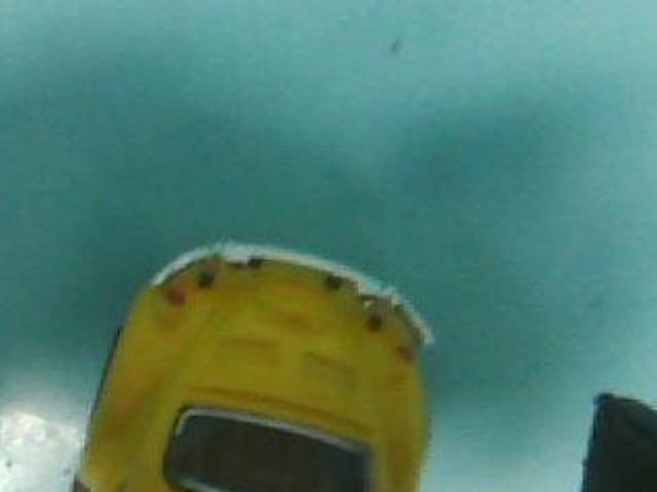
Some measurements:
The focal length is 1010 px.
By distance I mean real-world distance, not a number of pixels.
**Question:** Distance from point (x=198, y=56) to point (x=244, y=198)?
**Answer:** 2.1cm.

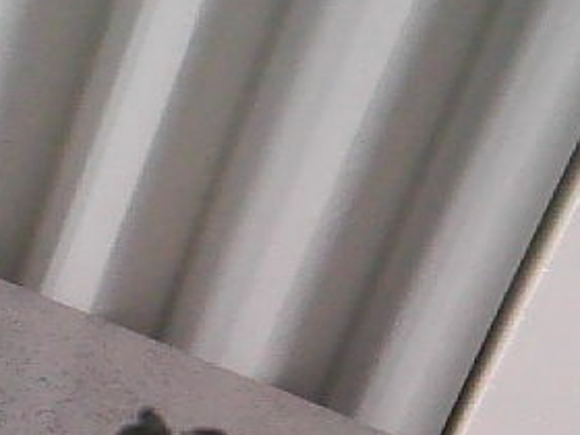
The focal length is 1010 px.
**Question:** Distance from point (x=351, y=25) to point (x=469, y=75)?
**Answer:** 8.8cm.

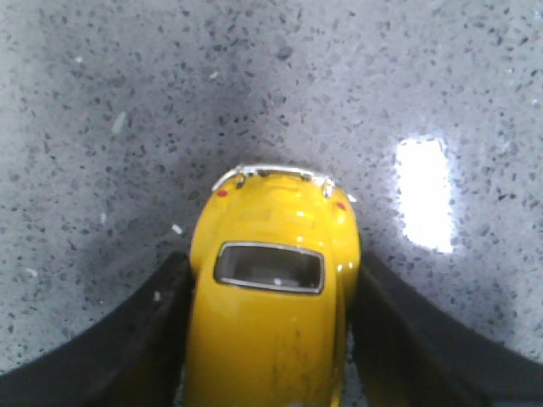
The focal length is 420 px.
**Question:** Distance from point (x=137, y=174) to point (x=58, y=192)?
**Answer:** 2.6cm.

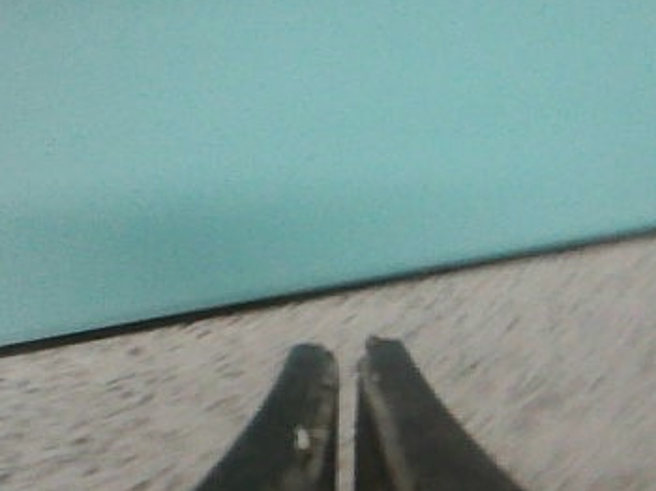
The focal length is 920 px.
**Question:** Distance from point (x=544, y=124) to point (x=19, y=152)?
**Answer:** 10.3cm.

